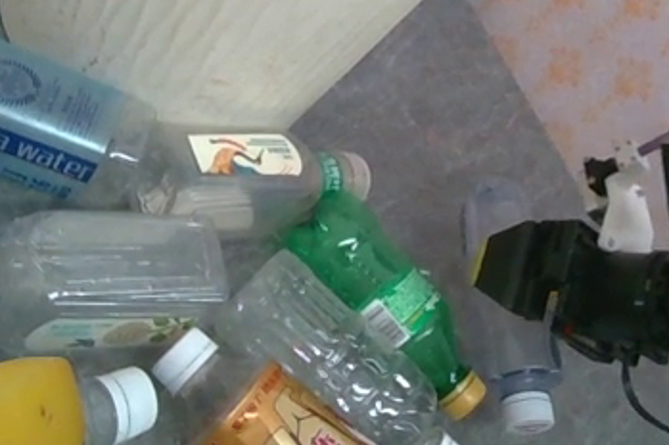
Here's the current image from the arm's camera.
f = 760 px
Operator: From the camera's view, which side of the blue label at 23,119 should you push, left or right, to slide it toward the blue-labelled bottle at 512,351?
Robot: left
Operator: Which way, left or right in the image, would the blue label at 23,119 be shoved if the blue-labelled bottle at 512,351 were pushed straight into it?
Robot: left
